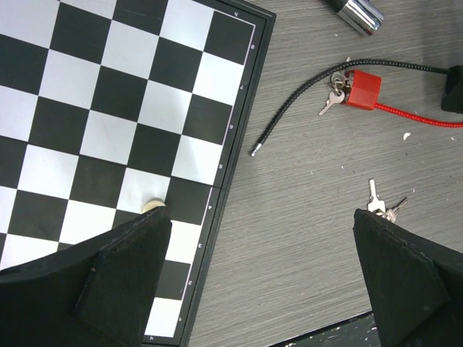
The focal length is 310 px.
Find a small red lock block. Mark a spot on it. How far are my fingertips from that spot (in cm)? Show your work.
Where the fingertips would meet: at (260, 213), depth ≈ 14.9 cm
Small red lock block: at (363, 82), depth ≈ 29.7 cm
Ahead = object depth - fingertip depth = 29.7 - 14.9 = 14.8 cm
Right of the fingertips ≈ 9.5 cm
Down from the fingertips ≈ -10.6 cm
Total distance = √(ahead² + right² + down²) = √(14.8² + 9.5² + (-10.6)²) = 20.5 cm
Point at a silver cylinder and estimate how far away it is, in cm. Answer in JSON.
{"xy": [367, 24], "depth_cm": 29.1}
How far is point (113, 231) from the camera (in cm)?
10.6
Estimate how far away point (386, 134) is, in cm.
33.3
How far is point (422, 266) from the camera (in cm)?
8.4
